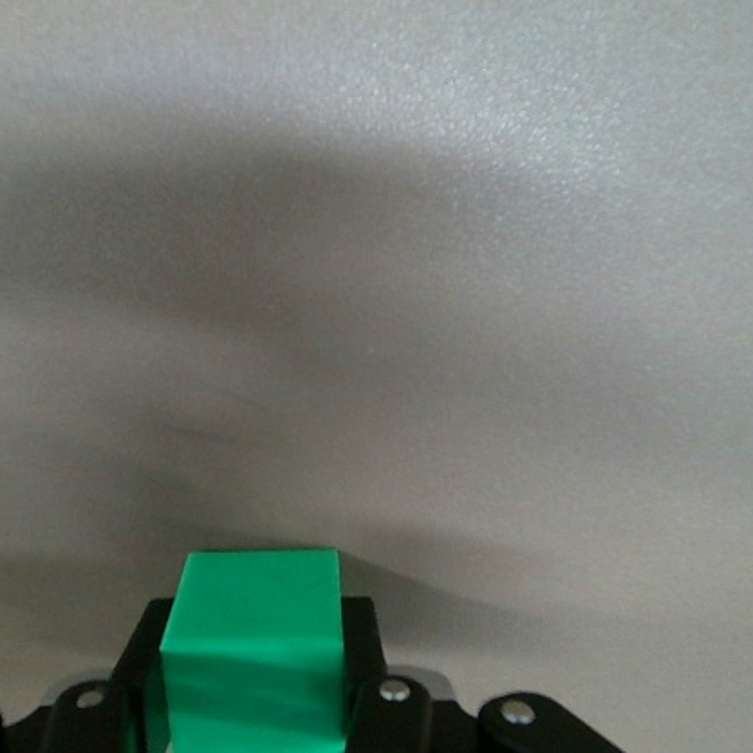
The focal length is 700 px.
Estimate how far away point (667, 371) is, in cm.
14.8
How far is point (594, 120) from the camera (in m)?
0.135
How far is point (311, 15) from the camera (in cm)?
13.2
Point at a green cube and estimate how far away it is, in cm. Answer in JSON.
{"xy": [251, 649], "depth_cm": 13.1}
